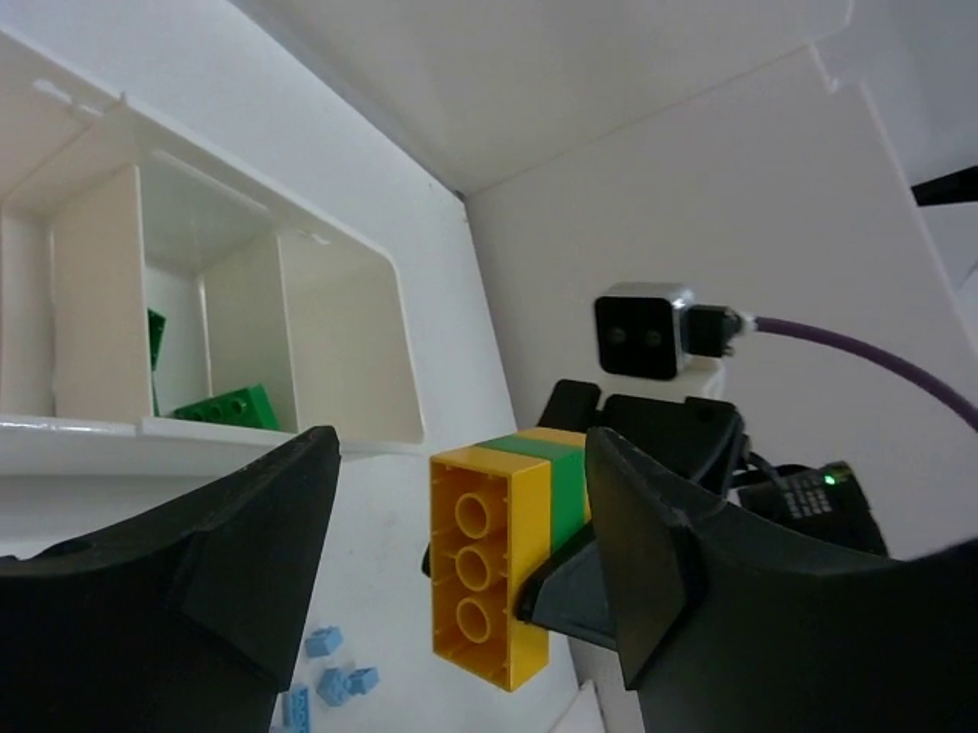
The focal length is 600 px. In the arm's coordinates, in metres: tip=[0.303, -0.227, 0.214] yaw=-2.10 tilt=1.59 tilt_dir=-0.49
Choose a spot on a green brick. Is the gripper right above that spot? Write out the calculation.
Green brick: pixel (228, 408)
Going straight down, the gripper lands: left of the image
Gap right in the image ≈ 0.035 m
Gap up in the image ≈ 0.095 m
Image right, in the arm's axes = (cos(yaw), sin(yaw)) = (cos(-2.10), sin(-2.10)) = (-0.505, -0.863)
Image up, in the arm's axes = (-sin(yaw), cos(yaw)) = (0.863, -0.505)
Move = gap right × image right + gap up × image up = 0.035 × (-0.505, -0.863) + 0.095 × (0.863, -0.505) = (0.064, -0.078) m
Target = tip + move = (0.303, -0.227) + (0.064, -0.078) = (0.367, -0.305) m
Distance to move = √(0.064² + (-0.078)²) = 0.101 m
Lined up (within 0.02 m)? 0.101 ≥ 0.02, so no
